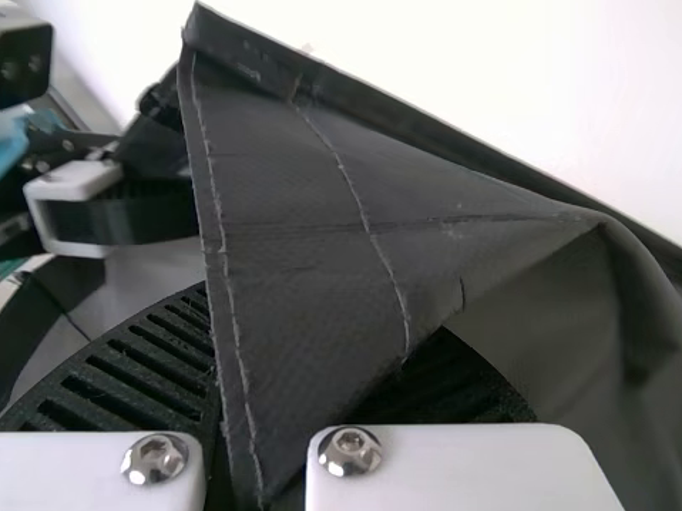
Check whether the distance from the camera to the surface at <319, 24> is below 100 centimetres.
yes
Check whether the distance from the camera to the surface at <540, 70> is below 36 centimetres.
no
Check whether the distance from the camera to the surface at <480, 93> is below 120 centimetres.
yes
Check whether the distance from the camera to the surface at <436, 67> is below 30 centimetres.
no
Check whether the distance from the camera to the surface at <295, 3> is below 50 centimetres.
no
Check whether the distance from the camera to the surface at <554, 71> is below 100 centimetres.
yes
